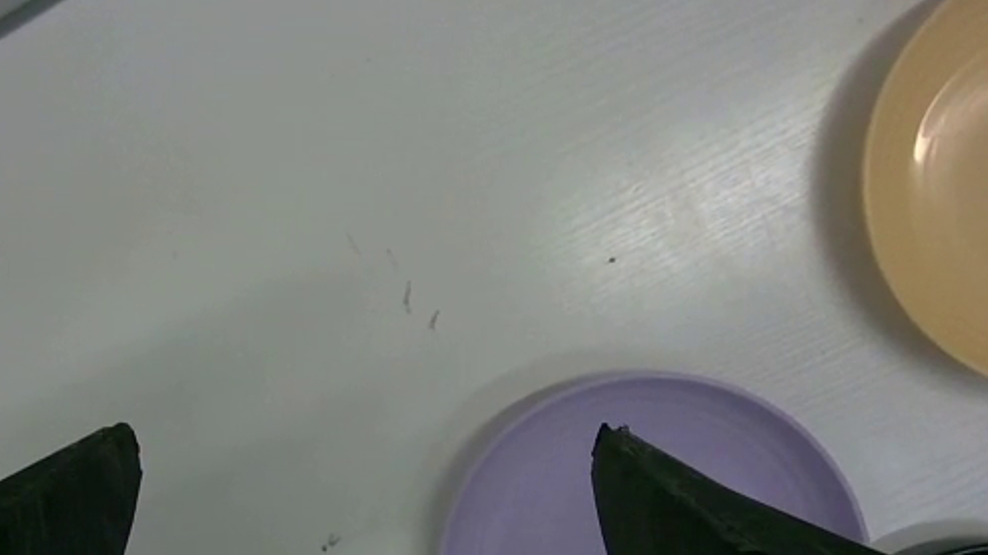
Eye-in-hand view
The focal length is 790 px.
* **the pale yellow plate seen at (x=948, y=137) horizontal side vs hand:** right
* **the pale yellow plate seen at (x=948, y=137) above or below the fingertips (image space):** above
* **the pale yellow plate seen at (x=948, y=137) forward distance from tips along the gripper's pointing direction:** 220 millimetres
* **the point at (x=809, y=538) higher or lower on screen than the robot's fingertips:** lower
